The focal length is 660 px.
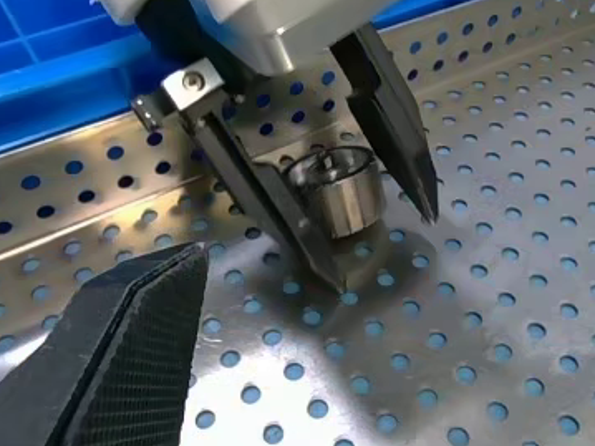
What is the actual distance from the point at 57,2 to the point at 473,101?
21.1cm

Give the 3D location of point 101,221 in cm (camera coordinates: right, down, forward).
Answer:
(-7.4, -0.1, 25.5)

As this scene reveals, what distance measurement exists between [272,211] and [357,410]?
0.216 ft

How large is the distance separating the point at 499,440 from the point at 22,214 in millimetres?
178

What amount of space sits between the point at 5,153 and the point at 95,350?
0.588 feet

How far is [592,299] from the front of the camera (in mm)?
217

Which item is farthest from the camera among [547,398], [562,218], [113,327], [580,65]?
[580,65]

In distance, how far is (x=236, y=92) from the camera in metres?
0.197

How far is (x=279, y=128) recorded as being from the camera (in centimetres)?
27.3

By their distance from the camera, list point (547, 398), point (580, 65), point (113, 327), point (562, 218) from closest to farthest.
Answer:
point (113, 327) → point (547, 398) → point (562, 218) → point (580, 65)

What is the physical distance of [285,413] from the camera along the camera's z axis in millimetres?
198

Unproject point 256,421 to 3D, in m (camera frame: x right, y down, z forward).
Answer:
(-0.012, 0.059, 0.197)

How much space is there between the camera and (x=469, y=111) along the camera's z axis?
0.292m

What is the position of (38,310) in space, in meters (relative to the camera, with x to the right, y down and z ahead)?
(-0.087, 0.030, 0.229)

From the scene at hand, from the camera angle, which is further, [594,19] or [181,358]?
[594,19]

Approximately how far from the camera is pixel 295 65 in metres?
0.133

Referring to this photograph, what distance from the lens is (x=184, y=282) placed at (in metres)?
0.092

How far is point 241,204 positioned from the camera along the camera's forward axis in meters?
0.205

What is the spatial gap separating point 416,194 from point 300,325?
59mm

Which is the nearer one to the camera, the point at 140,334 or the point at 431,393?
the point at 140,334

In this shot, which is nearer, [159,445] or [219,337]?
[159,445]

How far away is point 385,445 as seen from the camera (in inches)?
7.43

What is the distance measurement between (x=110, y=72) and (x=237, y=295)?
0.294 ft
